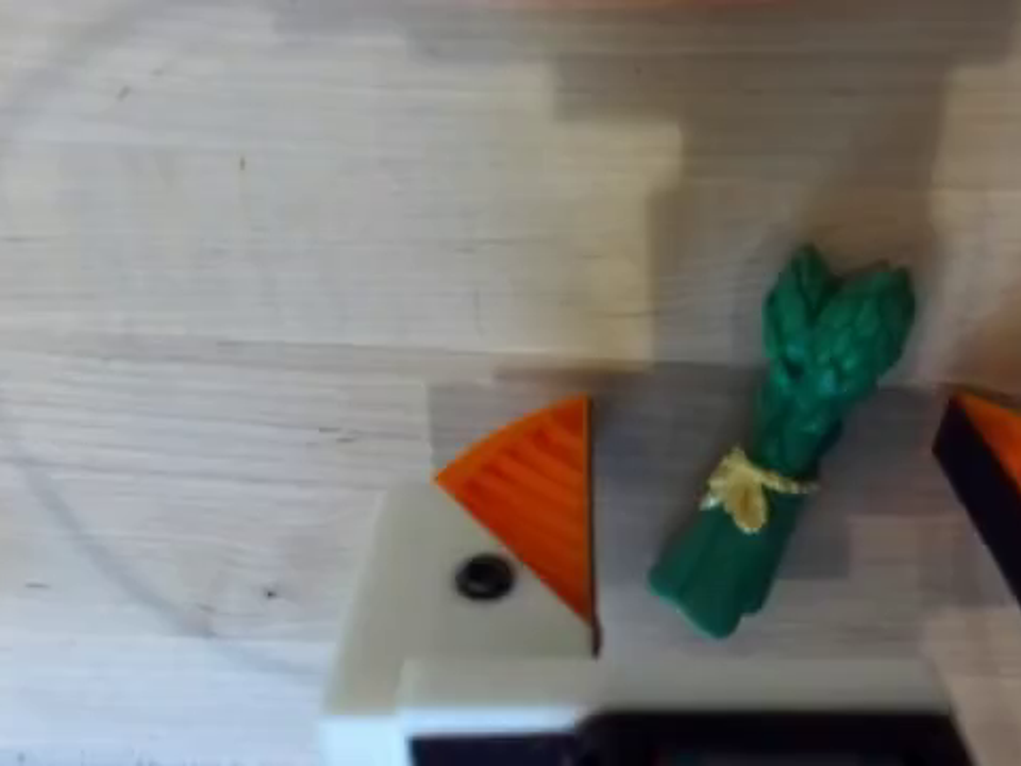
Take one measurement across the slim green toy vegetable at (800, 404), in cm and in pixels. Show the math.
Physical size ≈ 9.4 cm
Opposite edges: (704, 630), (856, 274)
Apparent size = sqrt((856 - 704)^2 + (630 - 274)^2) = 387 px
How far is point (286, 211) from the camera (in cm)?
18.8
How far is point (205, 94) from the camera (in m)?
0.18
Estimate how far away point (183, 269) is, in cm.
19.4
